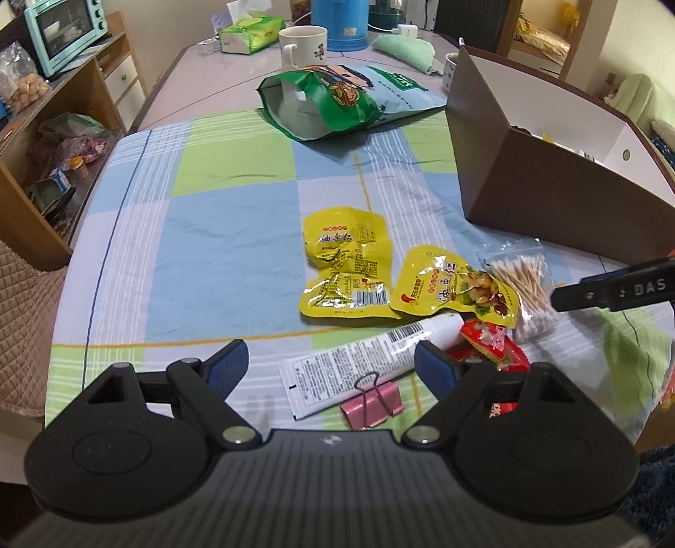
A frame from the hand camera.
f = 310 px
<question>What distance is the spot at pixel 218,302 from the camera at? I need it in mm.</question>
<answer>Close to 252 mm.</answer>
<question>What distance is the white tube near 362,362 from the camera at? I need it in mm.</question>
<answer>Close to 213 mm.</answer>
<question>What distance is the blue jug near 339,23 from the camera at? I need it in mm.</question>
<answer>Close to 500 mm.</answer>
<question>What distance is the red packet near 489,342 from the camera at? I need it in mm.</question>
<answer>Close to 201 mm.</answer>
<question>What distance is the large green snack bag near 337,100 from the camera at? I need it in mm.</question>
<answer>Close to 319 mm.</answer>
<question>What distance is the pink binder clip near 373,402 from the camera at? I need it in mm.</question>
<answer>Close to 198 mm.</answer>
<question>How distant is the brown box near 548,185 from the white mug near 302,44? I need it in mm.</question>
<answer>~419 mm</answer>
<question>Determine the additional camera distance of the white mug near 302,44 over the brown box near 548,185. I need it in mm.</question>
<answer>Depth difference is 180 mm.</answer>
